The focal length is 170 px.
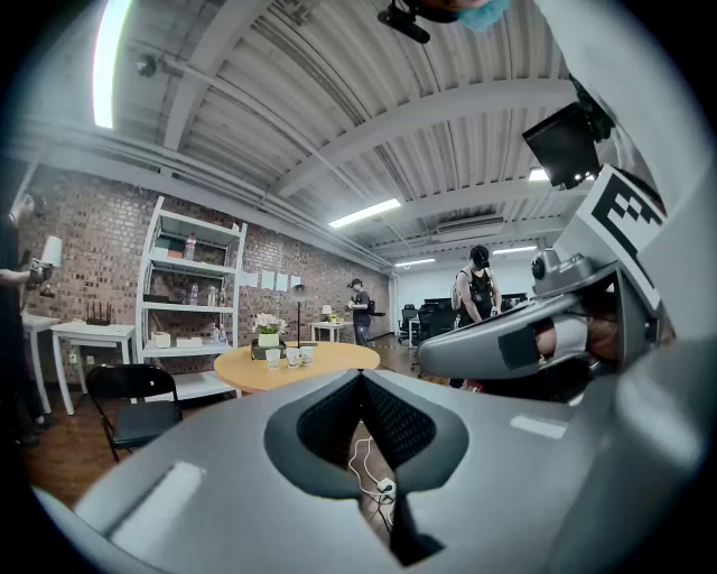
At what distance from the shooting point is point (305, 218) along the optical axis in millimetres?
2619

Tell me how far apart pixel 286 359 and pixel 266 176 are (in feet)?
8.399

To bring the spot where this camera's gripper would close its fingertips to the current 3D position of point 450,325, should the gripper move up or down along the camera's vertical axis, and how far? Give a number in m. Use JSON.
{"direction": "down", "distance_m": 0.594}

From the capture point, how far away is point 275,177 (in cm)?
213.5

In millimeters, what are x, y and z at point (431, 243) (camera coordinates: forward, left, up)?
(3918, -1845, 1077)

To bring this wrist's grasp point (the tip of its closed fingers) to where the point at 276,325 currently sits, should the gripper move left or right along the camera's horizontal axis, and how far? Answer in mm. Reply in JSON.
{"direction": "left", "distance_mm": 502}

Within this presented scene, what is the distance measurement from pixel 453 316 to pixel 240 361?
2.916 m

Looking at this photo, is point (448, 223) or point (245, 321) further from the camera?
point (448, 223)

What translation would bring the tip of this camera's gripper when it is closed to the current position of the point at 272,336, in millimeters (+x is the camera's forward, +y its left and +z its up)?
(801, 504, -239)

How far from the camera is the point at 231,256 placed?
6.612 feet

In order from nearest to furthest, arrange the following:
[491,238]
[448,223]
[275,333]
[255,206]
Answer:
[275,333]
[255,206]
[448,223]
[491,238]

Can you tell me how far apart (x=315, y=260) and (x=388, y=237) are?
2009 mm

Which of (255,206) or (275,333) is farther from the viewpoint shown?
(255,206)

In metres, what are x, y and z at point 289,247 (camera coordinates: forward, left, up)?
(2.882, 1.221, 0.723)

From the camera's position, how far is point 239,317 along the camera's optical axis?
6.751 feet

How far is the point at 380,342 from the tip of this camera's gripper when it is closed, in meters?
4.972

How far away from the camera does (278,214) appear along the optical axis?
8.011 ft

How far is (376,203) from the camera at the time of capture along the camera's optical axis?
203.6 centimetres

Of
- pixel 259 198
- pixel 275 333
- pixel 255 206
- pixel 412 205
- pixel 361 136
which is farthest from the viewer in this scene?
pixel 412 205

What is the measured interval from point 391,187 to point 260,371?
289.1cm

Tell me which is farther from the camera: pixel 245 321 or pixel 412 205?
pixel 412 205

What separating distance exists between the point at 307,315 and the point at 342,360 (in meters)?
2.350

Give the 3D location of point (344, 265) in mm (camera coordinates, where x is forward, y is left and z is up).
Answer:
(4228, 326, 559)

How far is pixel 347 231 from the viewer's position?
345.3 centimetres

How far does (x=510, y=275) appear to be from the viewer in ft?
13.068

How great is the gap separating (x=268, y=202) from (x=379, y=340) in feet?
14.987

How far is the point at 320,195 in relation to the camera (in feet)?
8.692
